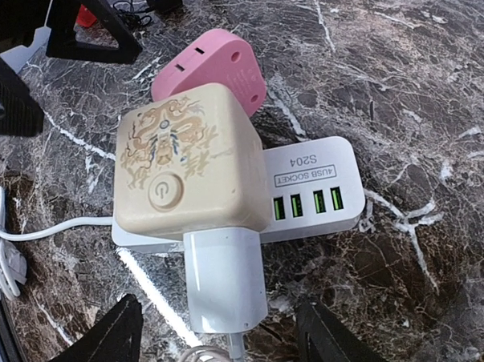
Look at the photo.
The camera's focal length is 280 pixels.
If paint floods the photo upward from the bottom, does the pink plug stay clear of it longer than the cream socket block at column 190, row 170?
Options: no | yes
yes
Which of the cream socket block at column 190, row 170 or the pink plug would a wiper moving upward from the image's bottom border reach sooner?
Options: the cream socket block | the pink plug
the cream socket block
